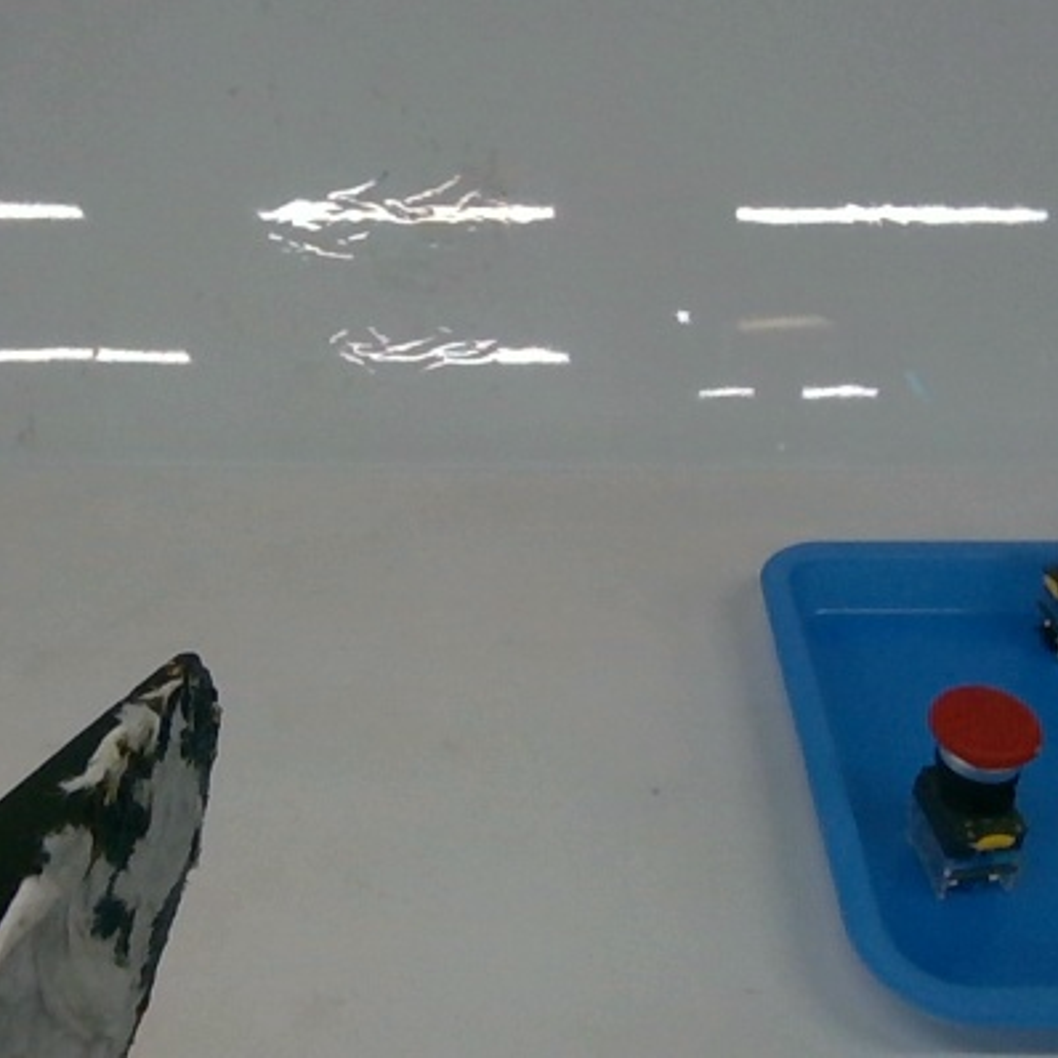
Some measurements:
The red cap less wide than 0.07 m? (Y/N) Y
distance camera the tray 0.538 m
